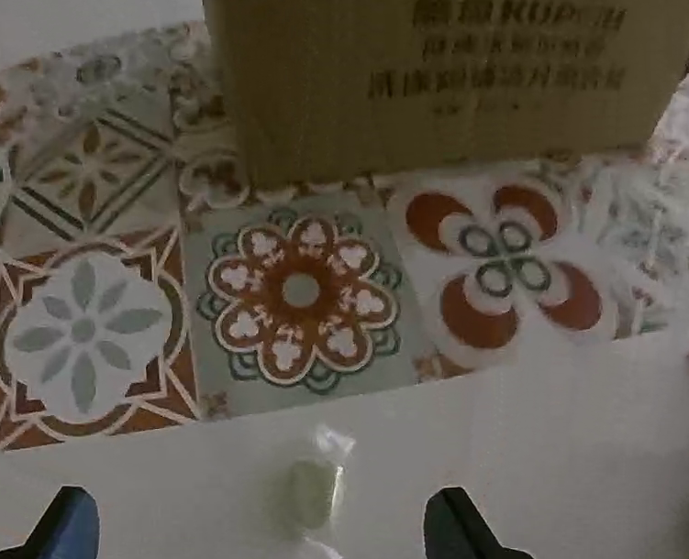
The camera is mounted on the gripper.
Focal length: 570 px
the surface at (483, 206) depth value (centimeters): 26.2
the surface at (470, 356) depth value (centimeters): 21.6
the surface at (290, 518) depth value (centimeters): 17.7
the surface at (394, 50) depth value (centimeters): 20.8
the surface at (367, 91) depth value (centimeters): 22.2
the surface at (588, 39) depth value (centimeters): 22.0
